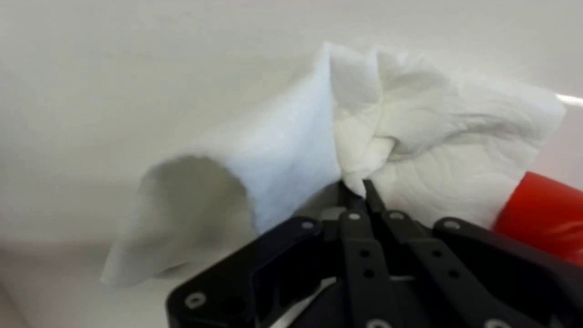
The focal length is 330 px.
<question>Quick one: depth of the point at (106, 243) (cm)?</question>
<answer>16.9 centimetres</answer>
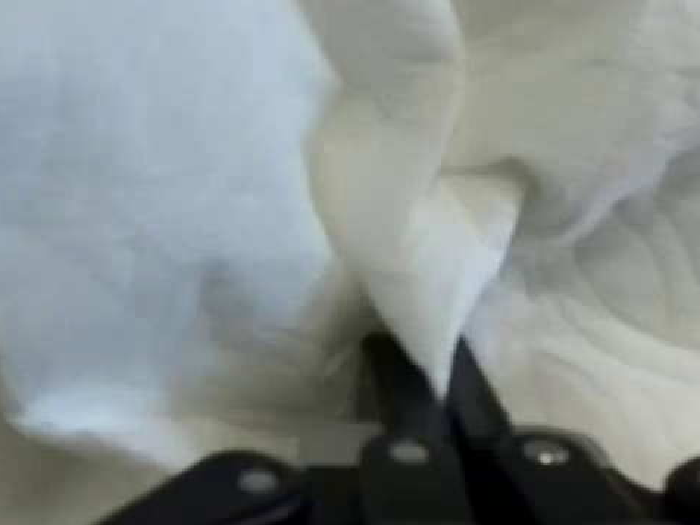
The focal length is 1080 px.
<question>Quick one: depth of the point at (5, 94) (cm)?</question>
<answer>13.7 centimetres</answer>
